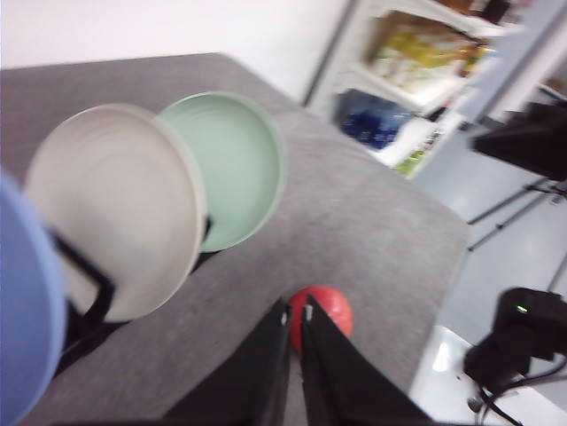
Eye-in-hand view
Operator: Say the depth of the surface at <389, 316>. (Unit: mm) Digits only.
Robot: 586
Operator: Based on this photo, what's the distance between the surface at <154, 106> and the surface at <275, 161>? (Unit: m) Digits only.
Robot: 0.376
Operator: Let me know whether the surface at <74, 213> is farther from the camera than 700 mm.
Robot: no
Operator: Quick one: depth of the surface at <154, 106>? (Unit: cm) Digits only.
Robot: 76.2
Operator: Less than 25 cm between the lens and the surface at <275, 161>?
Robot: no
